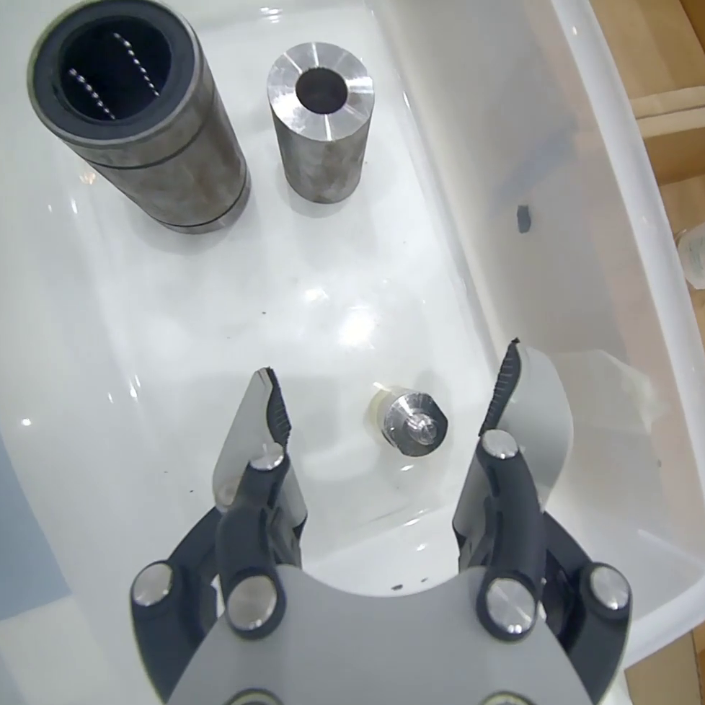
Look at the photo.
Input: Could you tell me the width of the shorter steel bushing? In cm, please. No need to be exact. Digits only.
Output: 3
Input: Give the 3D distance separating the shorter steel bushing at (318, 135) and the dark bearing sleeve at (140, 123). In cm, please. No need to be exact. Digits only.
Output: 5
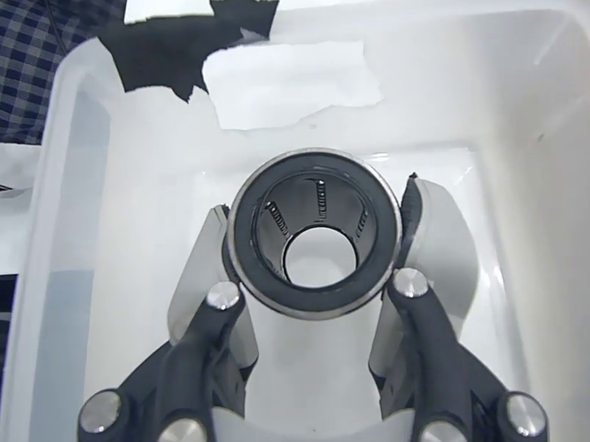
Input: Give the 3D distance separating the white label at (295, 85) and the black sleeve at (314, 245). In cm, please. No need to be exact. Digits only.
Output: 9
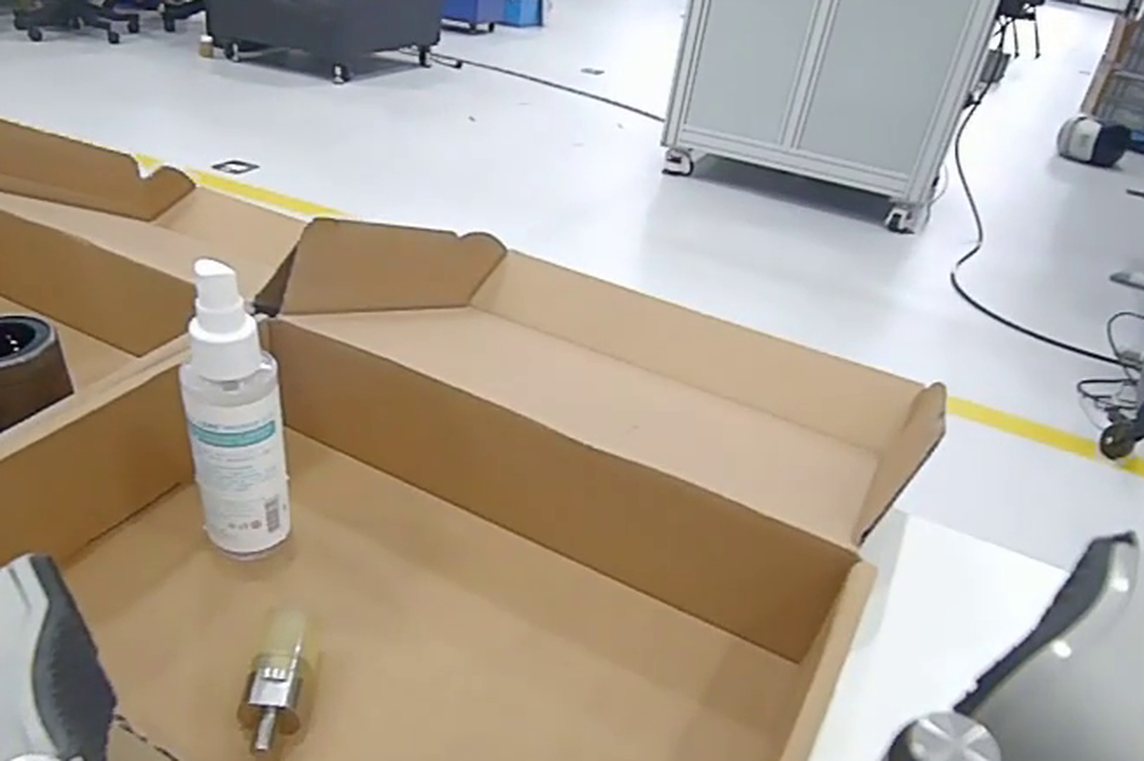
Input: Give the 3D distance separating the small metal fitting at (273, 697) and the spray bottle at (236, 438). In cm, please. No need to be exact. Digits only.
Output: 12
